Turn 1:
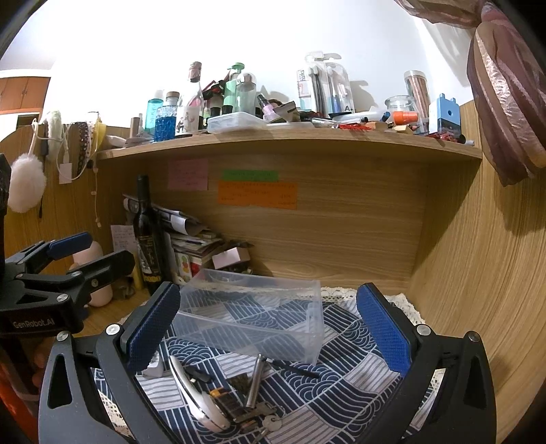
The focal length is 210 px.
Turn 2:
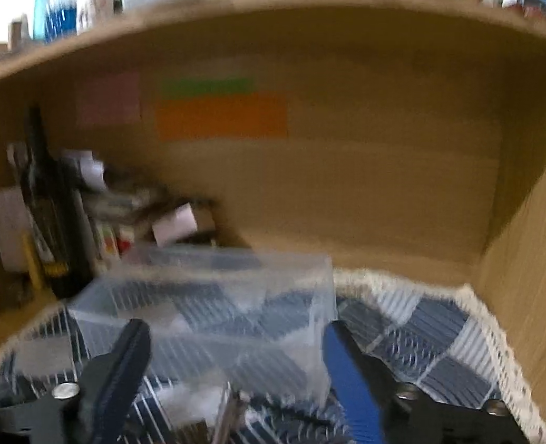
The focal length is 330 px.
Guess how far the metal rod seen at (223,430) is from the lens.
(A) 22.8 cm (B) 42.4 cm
A

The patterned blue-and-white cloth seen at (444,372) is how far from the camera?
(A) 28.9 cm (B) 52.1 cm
A

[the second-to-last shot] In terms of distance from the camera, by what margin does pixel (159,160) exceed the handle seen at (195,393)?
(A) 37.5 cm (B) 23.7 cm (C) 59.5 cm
A

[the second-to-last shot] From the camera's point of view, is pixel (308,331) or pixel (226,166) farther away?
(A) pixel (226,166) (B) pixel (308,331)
A

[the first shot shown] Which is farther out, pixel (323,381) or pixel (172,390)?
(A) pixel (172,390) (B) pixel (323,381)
B

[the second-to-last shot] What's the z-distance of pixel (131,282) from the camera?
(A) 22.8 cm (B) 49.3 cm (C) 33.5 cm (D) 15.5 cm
B

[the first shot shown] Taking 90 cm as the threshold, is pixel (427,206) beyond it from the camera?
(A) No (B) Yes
A

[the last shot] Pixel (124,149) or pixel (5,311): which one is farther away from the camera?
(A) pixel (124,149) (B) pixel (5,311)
A

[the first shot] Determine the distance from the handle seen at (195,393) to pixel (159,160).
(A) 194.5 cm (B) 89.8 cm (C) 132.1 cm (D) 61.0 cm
D

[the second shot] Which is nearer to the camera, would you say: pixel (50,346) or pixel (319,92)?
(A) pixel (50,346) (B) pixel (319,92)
A

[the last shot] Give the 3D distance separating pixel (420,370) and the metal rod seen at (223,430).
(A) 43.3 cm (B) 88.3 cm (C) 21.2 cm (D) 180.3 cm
C

